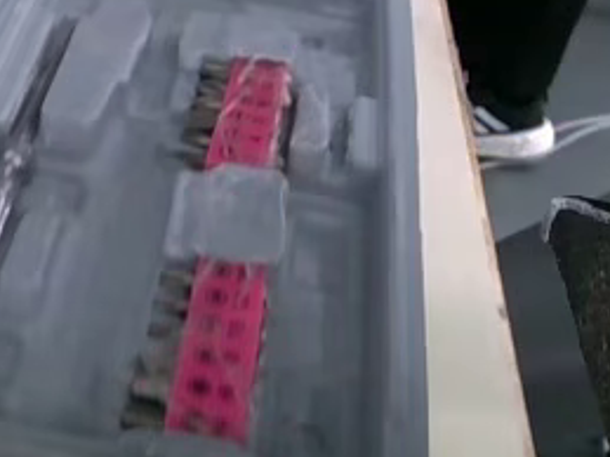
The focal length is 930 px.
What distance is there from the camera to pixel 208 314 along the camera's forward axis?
8.01 inches

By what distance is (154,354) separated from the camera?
19.7 centimetres

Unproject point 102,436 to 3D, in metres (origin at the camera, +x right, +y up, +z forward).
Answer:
(-0.040, -0.041, 0.183)

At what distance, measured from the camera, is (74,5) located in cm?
27.7

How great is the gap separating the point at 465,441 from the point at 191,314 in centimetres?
6.6

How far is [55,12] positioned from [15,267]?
0.10m

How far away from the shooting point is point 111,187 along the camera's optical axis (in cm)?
22.9

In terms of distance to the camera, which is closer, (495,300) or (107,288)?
(107,288)

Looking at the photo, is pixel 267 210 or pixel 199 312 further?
pixel 267 210

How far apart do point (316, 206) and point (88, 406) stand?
0.08m

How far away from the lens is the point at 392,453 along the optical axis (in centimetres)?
19.1

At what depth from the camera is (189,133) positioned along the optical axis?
247 mm

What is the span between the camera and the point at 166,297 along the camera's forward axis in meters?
0.21

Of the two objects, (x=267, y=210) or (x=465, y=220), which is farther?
(x=465, y=220)

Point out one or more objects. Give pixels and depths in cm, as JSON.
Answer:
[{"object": "pink bit strip", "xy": [217, 356], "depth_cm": 19.6}]

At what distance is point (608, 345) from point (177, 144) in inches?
6.43

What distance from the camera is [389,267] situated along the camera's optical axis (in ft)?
0.73

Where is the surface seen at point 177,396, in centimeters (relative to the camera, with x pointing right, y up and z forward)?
(-2.6, -3.3, 18.9)
